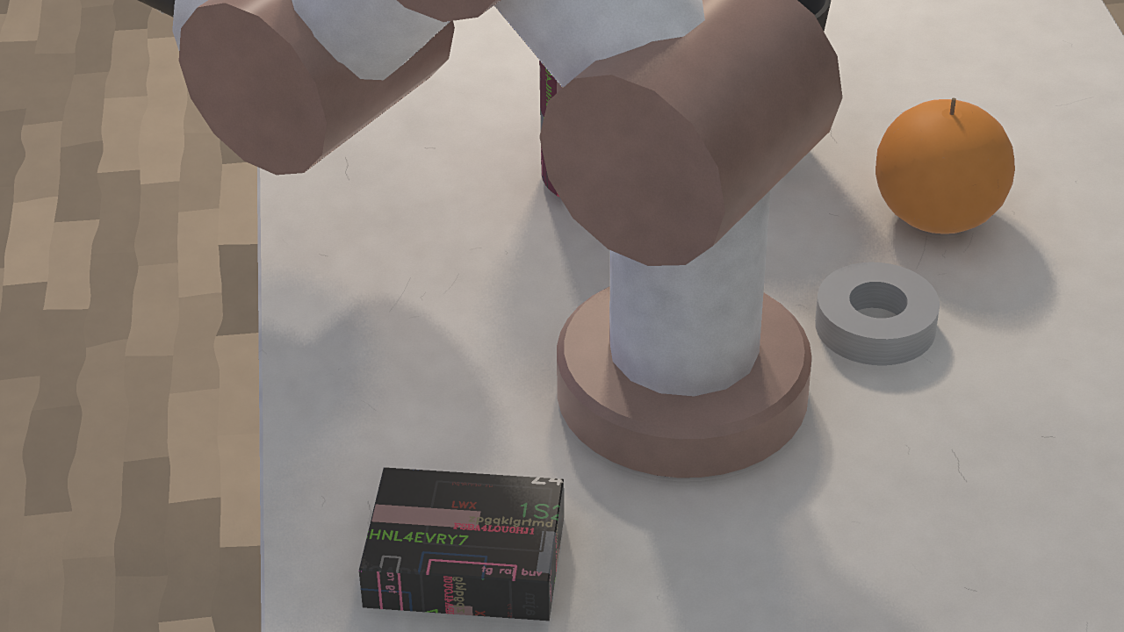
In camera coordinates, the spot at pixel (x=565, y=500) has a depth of one hundred five centimetres.
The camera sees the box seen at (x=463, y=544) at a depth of ninety-nine centimetres.
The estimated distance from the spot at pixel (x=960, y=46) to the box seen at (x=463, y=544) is fifty-seven centimetres.
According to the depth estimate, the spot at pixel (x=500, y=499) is one hundred one centimetres from the camera.
